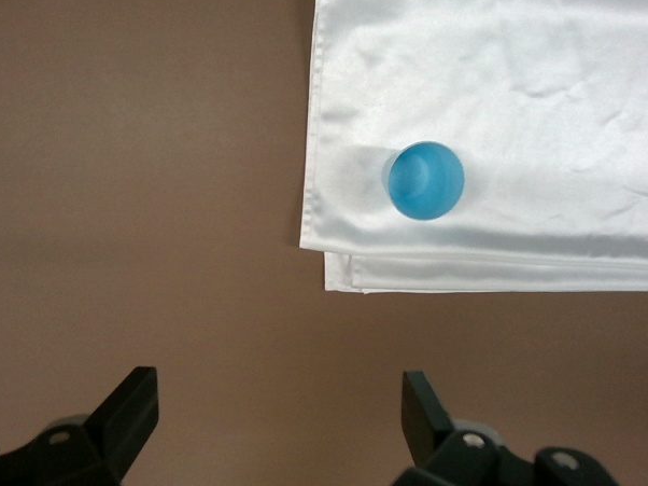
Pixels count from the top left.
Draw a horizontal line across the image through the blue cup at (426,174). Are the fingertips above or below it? Below.
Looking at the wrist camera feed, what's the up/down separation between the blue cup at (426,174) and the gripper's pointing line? Up 10.1 centimeters.
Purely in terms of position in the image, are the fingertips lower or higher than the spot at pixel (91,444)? Higher.
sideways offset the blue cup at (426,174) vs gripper Right 14.7 centimeters.
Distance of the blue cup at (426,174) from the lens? 47.8 centimeters.
